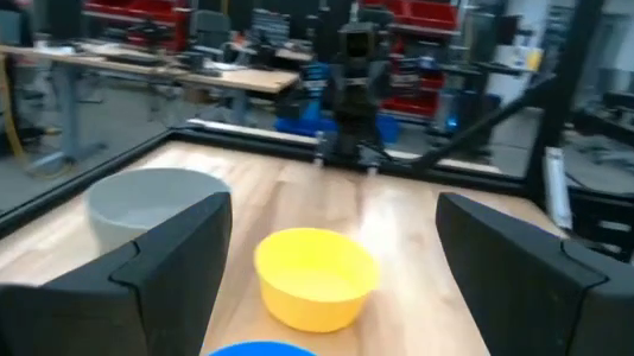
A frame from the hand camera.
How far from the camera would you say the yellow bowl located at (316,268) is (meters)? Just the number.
0.419
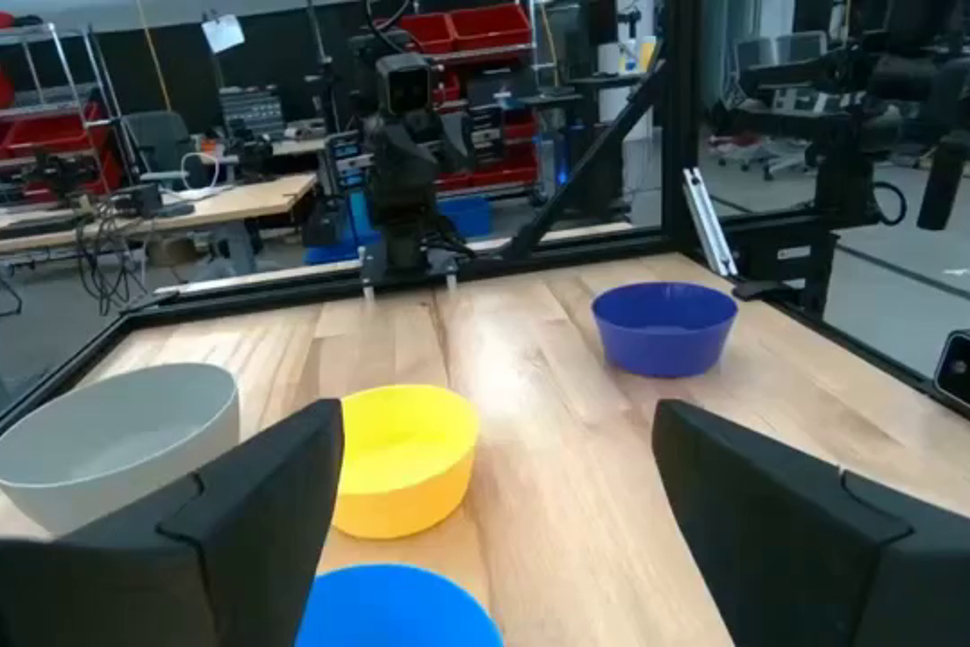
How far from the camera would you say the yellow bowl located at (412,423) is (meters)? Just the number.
0.414
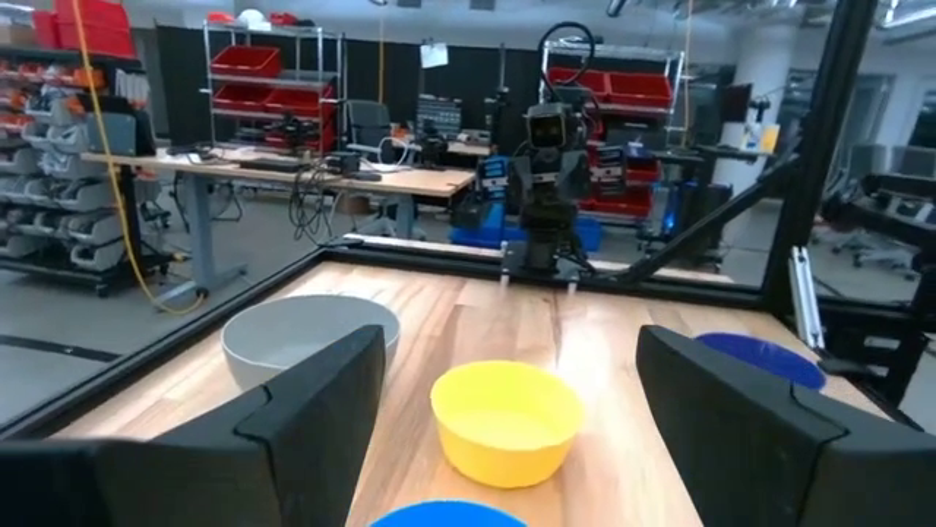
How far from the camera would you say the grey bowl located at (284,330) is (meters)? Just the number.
0.482
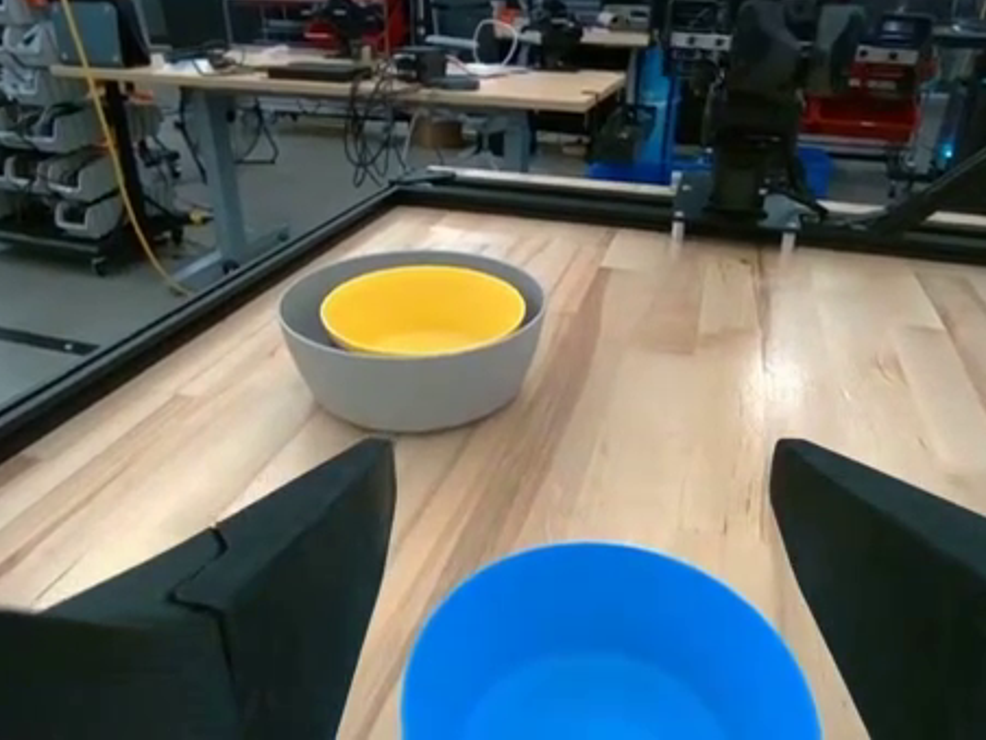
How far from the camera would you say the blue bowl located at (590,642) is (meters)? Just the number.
0.265
